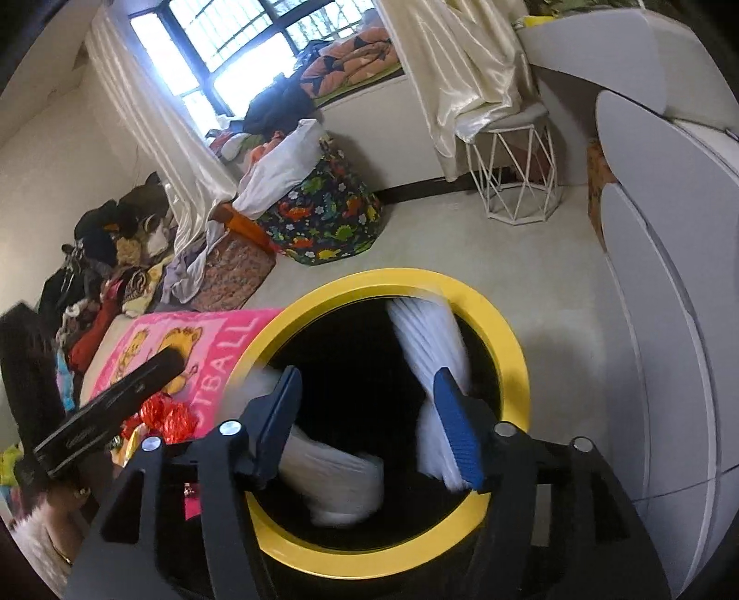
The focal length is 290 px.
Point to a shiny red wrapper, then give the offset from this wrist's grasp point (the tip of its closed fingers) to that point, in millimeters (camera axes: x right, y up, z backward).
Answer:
(170, 421), offset (-254, -115, -146)

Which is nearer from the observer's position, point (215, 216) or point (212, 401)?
point (212, 401)

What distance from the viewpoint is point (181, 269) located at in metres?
1.272

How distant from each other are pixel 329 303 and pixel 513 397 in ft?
0.674

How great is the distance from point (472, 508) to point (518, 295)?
802 mm

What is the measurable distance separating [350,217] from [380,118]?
0.501 meters

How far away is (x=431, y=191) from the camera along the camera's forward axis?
4.411 feet

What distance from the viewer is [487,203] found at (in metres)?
1.084

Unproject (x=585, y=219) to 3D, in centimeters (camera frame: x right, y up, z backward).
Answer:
(85.8, 32.8, -83.7)

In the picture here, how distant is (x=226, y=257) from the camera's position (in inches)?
54.30

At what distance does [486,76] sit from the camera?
0.681 meters

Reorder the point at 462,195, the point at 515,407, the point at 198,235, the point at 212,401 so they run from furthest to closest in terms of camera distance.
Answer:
the point at 198,235, the point at 462,195, the point at 212,401, the point at 515,407

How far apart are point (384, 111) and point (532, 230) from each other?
82.0 centimetres

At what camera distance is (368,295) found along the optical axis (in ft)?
0.940

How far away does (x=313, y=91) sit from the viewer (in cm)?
106.7

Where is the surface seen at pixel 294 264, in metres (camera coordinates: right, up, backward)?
(-0.400, 0.209, -1.518)

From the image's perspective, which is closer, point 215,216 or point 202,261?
point 202,261

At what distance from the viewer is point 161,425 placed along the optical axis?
0.895 feet
